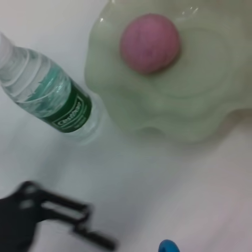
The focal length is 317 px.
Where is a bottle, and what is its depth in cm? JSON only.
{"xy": [42, 89], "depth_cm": 31.1}
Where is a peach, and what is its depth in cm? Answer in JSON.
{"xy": [149, 42], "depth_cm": 34.4}
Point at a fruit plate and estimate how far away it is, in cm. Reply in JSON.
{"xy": [194, 100], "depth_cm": 35.2}
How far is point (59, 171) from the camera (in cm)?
40.5
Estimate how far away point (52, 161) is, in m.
0.416
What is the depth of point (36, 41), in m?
0.508
